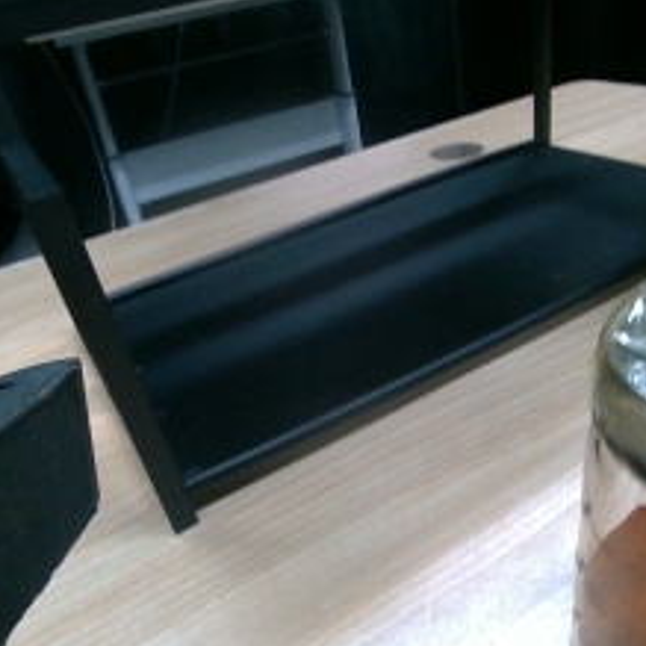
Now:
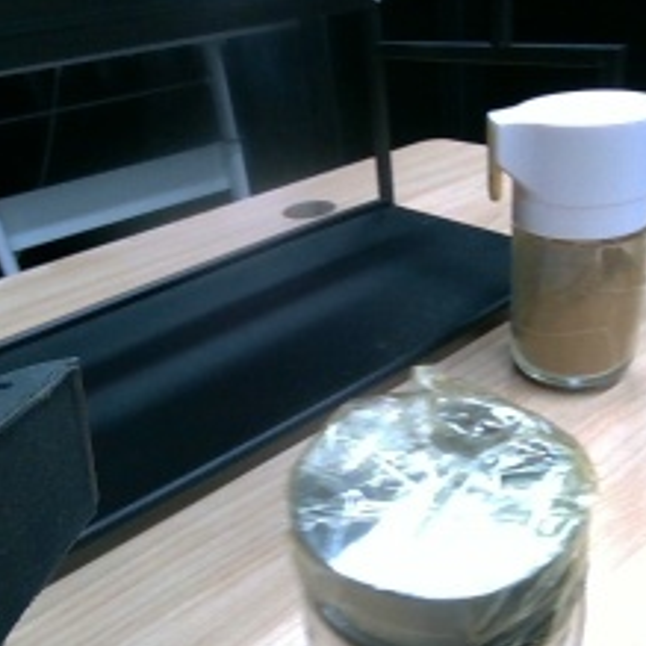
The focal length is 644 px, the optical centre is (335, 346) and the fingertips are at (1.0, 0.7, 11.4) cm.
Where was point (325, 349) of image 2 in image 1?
[493, 282]
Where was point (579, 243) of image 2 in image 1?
out of view
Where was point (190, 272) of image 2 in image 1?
[338, 212]
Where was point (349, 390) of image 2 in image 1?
[528, 320]
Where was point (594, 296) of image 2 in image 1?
out of view
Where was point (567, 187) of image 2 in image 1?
out of view
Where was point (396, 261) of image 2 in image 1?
[560, 198]
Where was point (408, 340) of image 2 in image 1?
[585, 273]
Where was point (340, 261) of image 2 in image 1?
[497, 199]
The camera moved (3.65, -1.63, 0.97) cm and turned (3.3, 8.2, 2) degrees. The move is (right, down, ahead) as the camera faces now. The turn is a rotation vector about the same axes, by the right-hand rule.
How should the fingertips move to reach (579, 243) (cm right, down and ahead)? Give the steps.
Same point in image 1: out of view, so can't triangulate
Depth by eye ≈ 23.5 cm
Right of the camera = (x - centre x) · depth / focal length = (579 - 335) · 23.5 / 644 = 8.9 cm
Down from the camera = (y - centre y) · depth / focal length = (243 - 346) · 23.5 / 644 = -3.8 cm
Offset = (right, down, depth) - fingertips = (8.9, -3.8, 23.5) - (1.0, 0.7, 11.4) = (7.9, -4.5, 12.1) cm
Between the fingers? no
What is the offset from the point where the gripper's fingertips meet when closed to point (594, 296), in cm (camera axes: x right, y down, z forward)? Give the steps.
Same point in image 1: out of view, so can't triangulate
Depth by eye ≈ 24.6 cm
Right of the camera = (x - centre x) · depth / focal length = (594 - 335) · 24.6 / 644 = 9.9 cm
Down from the camera = (y - centre y) · depth / focal length = (296 - 346) · 24.6 / 644 = -1.9 cm
Offset = (right, down, depth) - fingertips = (9.9, -1.9, 24.6) - (1.0, 0.7, 11.4) = (8.9, -2.6, 13.2) cm
Between the fingers? no
